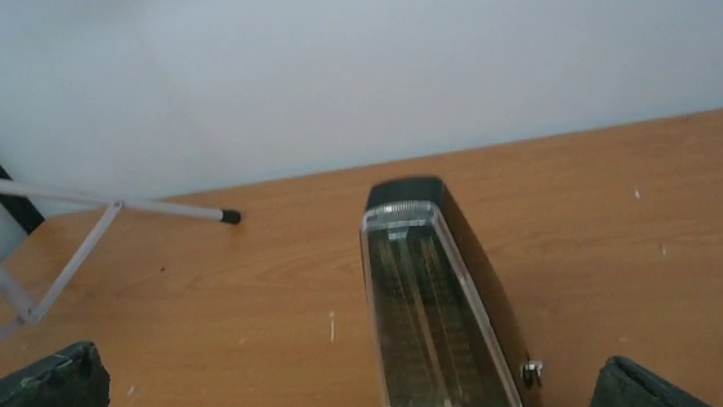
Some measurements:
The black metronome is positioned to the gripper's right.
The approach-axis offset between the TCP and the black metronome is 12.3 cm.
